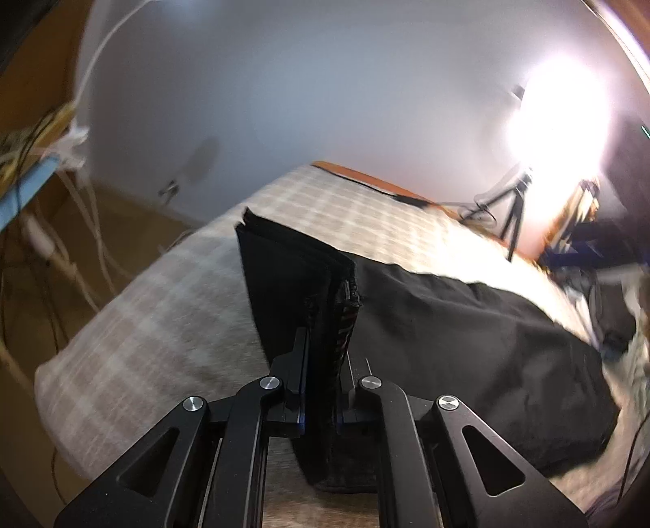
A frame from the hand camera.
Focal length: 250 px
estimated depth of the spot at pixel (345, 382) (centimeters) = 8.3
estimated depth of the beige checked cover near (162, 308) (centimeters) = 16.2
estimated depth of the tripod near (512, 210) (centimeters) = 42.3
